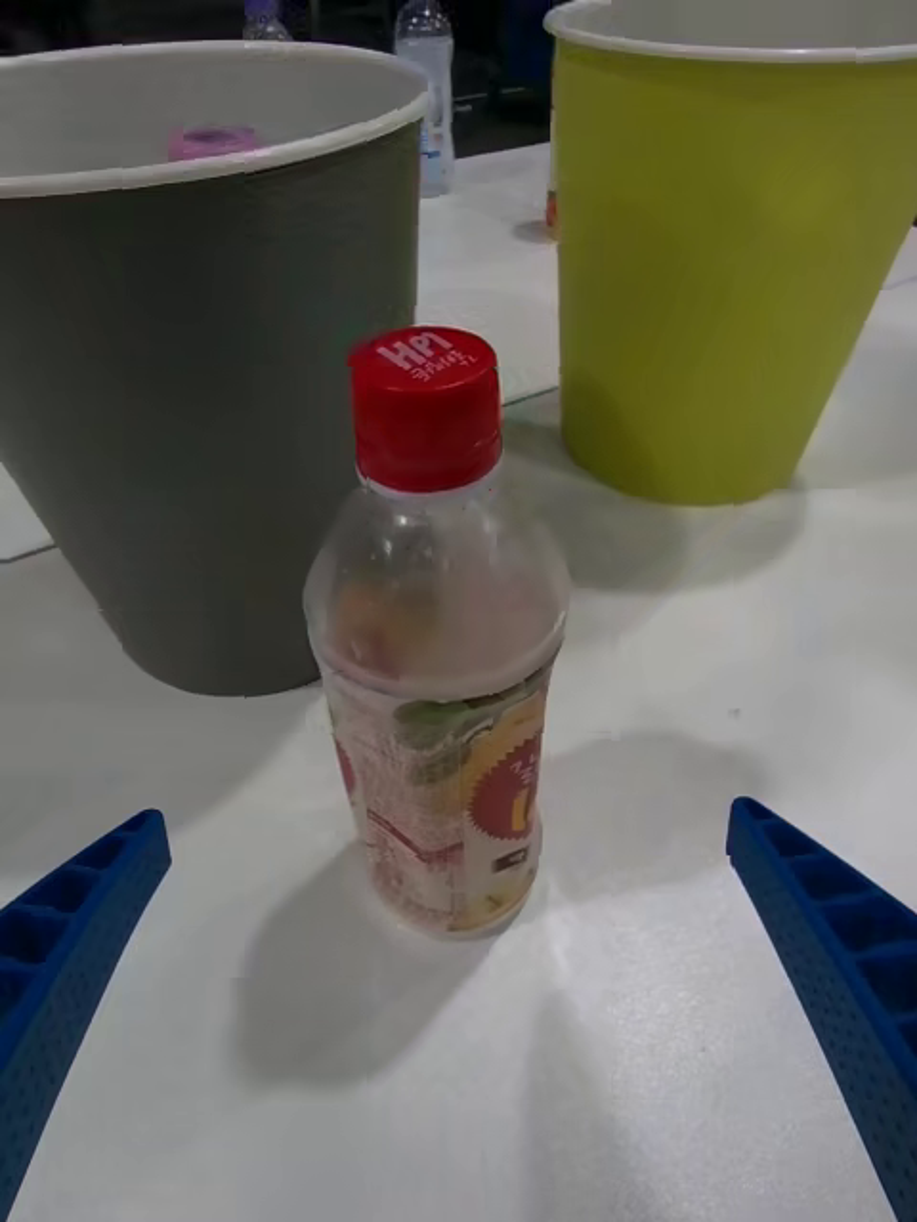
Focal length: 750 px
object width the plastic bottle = 6.2 cm
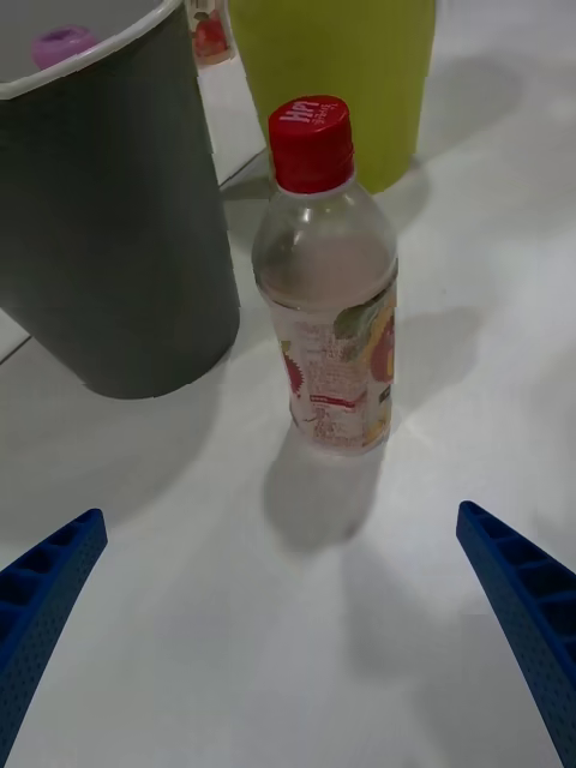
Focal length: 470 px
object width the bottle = 6.4 cm
